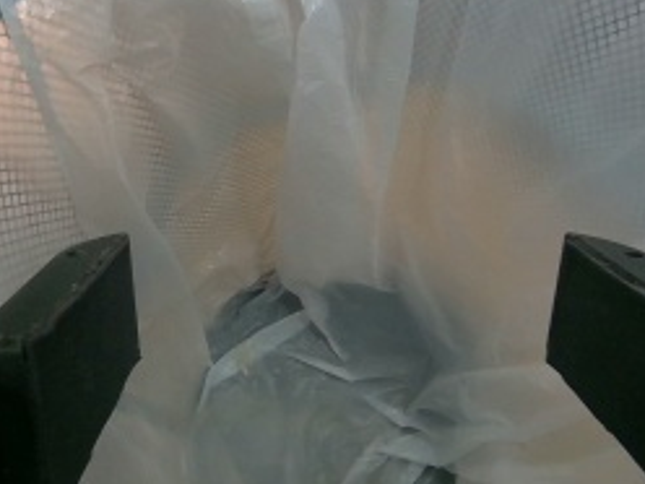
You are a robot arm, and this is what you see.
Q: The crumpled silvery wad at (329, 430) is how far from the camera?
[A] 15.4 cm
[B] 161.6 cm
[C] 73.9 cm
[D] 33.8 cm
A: [D]
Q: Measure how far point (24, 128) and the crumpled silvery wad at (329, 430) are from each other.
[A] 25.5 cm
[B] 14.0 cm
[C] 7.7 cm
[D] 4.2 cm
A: [A]
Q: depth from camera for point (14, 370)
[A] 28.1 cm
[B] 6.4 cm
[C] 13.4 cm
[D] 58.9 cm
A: [B]
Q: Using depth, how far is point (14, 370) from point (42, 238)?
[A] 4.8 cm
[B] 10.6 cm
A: [B]
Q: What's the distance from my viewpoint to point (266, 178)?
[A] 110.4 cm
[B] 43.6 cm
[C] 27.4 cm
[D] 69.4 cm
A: [C]
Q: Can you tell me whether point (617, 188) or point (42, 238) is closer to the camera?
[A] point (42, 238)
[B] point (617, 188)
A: [A]
